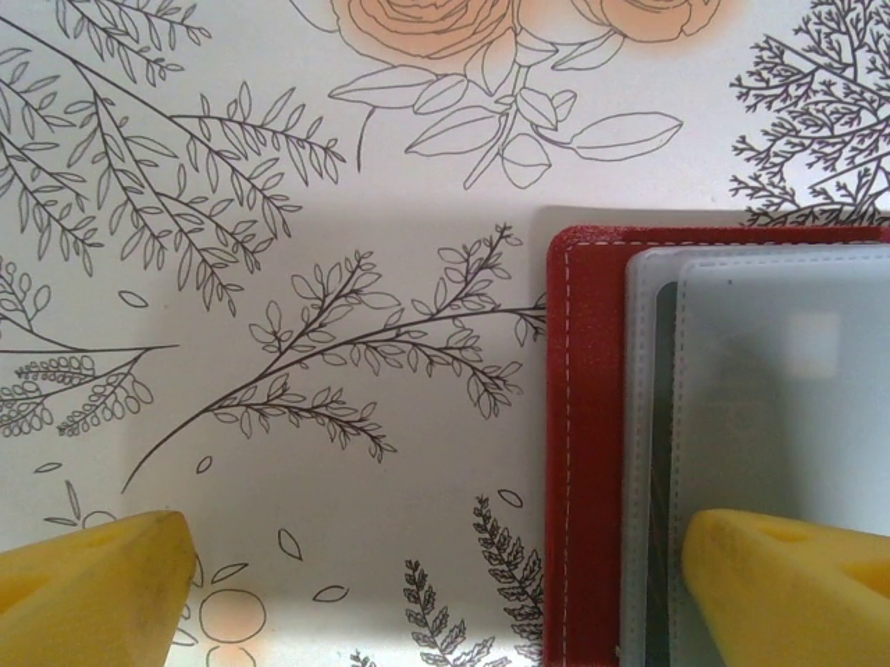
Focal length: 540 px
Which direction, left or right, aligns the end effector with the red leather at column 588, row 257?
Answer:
right
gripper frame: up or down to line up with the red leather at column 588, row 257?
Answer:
up
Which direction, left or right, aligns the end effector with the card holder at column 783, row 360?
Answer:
right
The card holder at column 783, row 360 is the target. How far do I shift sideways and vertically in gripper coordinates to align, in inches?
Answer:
right: 2.1 in / up: 1.2 in
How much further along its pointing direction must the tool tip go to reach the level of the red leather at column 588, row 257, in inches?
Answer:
0.8 in
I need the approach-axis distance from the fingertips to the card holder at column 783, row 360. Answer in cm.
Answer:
0.8 cm
